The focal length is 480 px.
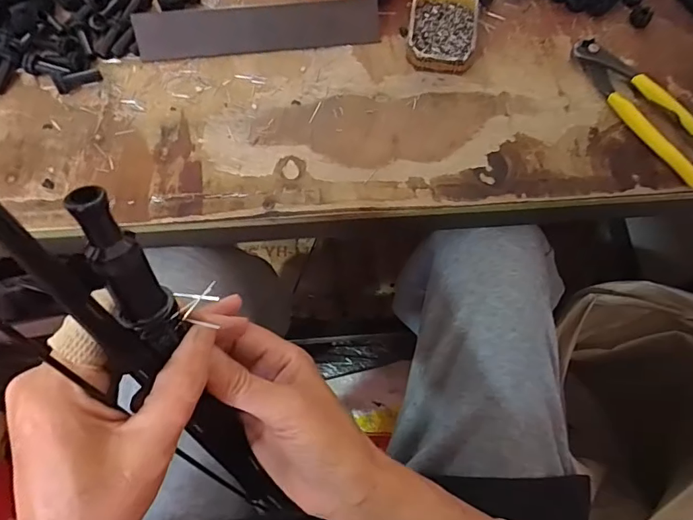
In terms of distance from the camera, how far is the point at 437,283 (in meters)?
0.459

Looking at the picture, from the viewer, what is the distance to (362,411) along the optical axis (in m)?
1.008

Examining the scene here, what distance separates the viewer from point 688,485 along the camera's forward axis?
1.847 feet

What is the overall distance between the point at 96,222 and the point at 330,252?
0.945 m

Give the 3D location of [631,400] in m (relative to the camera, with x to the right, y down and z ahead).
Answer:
(0.437, 0.215, 0.698)

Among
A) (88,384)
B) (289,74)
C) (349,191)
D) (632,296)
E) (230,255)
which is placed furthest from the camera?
(632,296)

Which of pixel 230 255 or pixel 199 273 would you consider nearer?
pixel 199 273

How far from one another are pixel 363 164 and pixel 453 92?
109mm

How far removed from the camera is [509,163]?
39.0 centimetres

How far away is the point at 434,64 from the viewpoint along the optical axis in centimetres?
41.7

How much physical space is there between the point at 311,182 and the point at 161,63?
0.186 m

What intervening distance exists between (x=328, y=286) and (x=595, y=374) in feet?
1.892

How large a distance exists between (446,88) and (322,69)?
115 millimetres

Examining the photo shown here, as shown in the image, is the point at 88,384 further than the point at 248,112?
No

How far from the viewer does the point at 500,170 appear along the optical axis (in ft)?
1.279

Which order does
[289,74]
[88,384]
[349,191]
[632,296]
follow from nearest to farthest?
[88,384]
[349,191]
[289,74]
[632,296]

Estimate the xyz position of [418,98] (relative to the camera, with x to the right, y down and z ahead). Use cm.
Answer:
(6.5, -14.5, 42.2)

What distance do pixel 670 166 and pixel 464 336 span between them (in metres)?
0.223

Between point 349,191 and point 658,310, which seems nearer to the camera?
point 349,191

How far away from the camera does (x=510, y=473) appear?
0.393 metres

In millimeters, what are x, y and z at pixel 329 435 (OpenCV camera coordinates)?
(-8, 94, 259)

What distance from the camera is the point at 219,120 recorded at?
42.4cm

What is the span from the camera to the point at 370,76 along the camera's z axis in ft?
1.419
